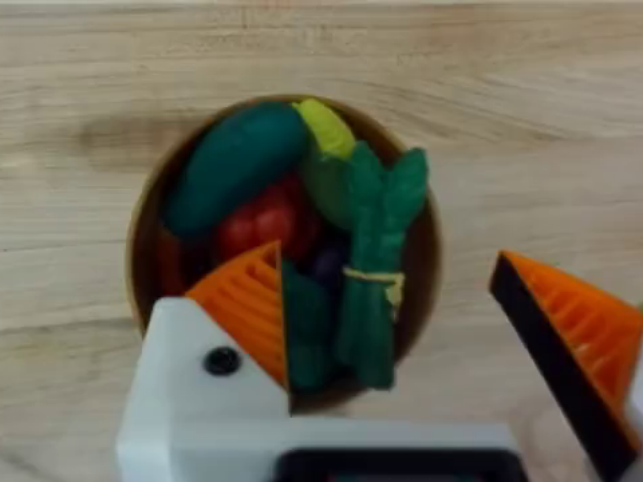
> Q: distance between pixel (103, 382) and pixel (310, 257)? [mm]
about 147 millimeters
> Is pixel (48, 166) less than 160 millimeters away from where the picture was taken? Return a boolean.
false
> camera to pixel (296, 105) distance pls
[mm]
about 198 millimeters
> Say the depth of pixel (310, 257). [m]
about 0.256 meters
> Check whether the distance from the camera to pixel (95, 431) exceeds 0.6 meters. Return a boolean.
false
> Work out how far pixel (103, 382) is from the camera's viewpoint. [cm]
about 28.1 centimeters
